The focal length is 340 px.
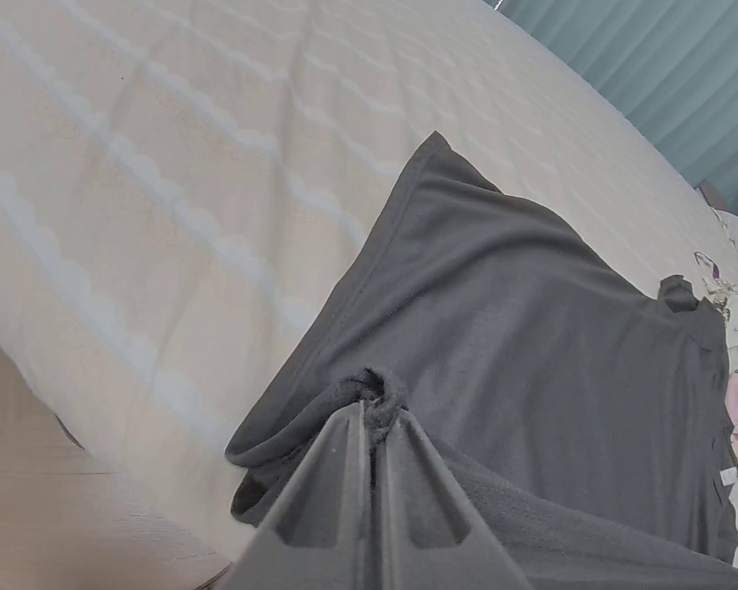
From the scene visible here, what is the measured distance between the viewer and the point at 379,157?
28.2cm

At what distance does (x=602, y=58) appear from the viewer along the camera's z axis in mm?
1052

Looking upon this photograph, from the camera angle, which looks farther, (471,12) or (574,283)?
(471,12)

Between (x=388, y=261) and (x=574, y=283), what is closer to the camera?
(x=388, y=261)

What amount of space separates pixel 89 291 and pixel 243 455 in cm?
11.3

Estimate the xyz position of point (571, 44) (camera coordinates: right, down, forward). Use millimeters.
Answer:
(860, -1010, 1072)

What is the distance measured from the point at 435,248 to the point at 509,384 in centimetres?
11.0

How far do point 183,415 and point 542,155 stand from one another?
50.3 centimetres

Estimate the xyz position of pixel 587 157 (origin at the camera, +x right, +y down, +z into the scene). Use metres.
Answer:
(0.395, -0.234, 0.523)

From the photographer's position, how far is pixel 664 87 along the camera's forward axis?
3.293ft

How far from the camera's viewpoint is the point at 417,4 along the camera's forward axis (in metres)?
0.56

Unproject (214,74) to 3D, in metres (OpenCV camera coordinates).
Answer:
(-0.137, -0.187, 0.246)

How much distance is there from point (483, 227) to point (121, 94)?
0.31m

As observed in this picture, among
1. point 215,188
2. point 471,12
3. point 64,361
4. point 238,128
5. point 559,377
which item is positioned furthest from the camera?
point 471,12

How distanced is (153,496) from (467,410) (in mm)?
179

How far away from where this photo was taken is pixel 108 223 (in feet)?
0.54

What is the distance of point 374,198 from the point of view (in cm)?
25.9

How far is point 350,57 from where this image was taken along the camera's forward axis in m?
0.34

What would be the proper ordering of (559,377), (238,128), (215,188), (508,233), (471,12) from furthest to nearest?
(471,12) → (508,233) → (559,377) → (238,128) → (215,188)

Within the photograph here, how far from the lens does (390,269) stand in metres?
0.23

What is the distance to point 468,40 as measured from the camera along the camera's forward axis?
1.822 ft

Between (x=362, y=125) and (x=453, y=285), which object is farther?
(x=362, y=125)

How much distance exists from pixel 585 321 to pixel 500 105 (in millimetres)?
351
